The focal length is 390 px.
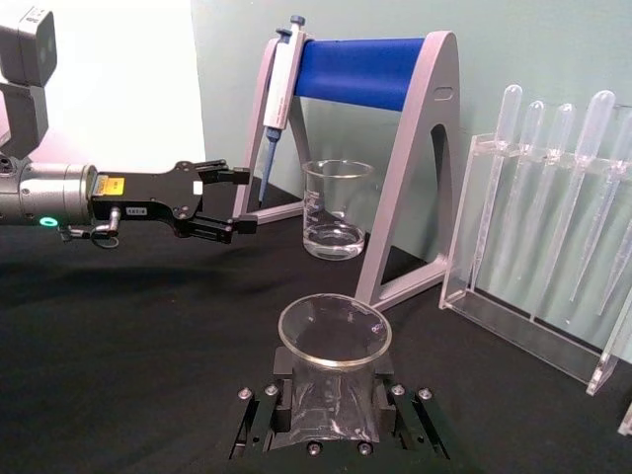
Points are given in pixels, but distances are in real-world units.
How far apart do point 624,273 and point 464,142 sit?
201 mm

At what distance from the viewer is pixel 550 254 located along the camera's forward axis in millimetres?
384

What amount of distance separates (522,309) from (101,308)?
1.490ft

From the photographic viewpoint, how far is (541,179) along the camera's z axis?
0.370 m

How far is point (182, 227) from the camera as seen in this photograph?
0.356m

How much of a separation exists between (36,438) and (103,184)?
208mm

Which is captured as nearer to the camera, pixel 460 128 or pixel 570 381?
pixel 570 381

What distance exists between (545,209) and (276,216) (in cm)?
38.6

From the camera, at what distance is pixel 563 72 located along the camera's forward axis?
345 mm

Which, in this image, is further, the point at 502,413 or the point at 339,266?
the point at 339,266

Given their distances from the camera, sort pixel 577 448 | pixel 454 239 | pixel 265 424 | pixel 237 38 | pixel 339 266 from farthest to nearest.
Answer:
1. pixel 237 38
2. pixel 339 266
3. pixel 454 239
4. pixel 577 448
5. pixel 265 424

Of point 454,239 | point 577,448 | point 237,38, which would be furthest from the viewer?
point 237,38

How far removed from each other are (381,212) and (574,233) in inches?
7.08

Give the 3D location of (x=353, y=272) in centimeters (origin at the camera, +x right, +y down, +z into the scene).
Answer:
(5.0, 4.4, 48.9)

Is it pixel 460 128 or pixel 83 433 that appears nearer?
pixel 83 433

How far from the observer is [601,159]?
0.294m

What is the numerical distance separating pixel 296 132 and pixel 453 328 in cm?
36.6

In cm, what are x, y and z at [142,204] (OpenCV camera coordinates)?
(-15.5, -2.9, 35.2)

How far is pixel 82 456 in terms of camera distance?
0.258m

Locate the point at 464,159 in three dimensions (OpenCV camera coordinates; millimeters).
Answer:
(171, -88, 439)

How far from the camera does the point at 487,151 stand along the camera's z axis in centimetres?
34.8

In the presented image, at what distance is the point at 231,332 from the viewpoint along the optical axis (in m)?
0.379

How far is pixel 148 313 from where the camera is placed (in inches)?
15.89
